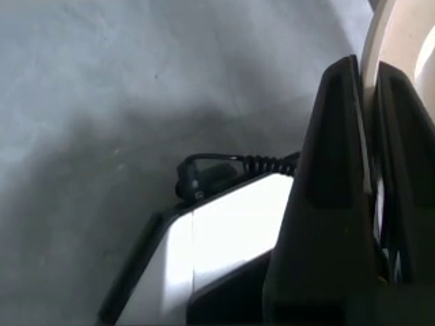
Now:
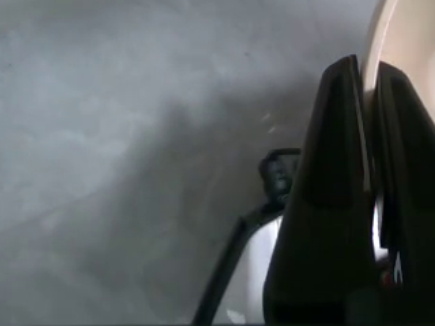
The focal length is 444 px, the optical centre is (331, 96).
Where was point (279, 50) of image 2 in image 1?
[186, 76]
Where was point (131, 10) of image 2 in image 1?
[47, 23]
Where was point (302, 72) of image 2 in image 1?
[205, 97]
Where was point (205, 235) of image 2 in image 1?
[98, 246]
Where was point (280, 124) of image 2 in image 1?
[182, 142]
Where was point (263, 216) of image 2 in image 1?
[178, 213]
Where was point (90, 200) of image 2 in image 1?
out of view
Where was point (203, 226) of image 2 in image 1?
[96, 236]
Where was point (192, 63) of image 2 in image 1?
[103, 79]
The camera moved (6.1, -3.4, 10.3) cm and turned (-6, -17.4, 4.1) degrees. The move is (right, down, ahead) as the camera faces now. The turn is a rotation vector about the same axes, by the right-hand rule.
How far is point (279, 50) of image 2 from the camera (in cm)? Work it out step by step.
Match in image 1: (186, 76)
Lens distortion: small
Corrected for the turn = (186, 76) rotated by (6, 17.4, -4.1) degrees = (322, 36)
Disparity in x = 322 - 279 = 43 px
Pixels from centre = 322 - 331 = -9 px
Depth = (focal length · move right - pixels from centre · move ahead) / disparity = (444 · 6.1 - (-9) · 10.3) / 43 = (2708.4 - (-92.7)) / 43 = 2801.1 / 43 = 65.1 cm
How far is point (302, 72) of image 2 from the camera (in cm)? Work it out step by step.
Match in image 1: (205, 97)
Lens distortion: small
Corrected for the turn = (205, 97) rotated by (6, 17.4, -4.1) degrees = (342, 55)
Disparity in x = 342 - 302 = 40 px
Pixels from centre = 342 - 331 = 11 px
Depth = (focal length · move right - pixels from centre · move ahead) / disparity = (444 · 6.1 - 11 · 10.3) / 40 = (2708.4 - 113.3) / 40 = 2595.1 / 40 = 64.9 cm
